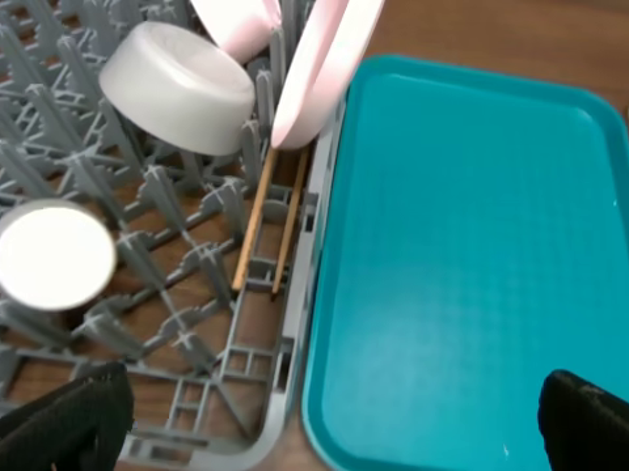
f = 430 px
Query: Give me the range from the camera to the chopsticks at (254, 223). [centimetres] Format: JSON
Result: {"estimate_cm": 34.2}
Query: Give me the range from the camera to the surface at (262, 263). [centimetres] Format: JSON
Result: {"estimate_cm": 33.9}
Query: Give me the range from the camera to the surface at (329, 213). [centimetres] Format: JSON
Result: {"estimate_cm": 37.3}
Query: Give me the range from the camera to the surface at (519, 449). [centimetres] Format: JSON
Result: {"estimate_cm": 30.6}
Query: Give me the range from the camera to the surface at (447, 81). [centimetres] Format: JSON
Result: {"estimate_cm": 47.0}
Query: Give me the range from the camera to the surface at (551, 262). [centimetres] Format: JSON
Result: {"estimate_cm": 37.9}
Query: the depth at the surface at (104, 240) in centimetres? Format: JSON
Result: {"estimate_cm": 24.9}
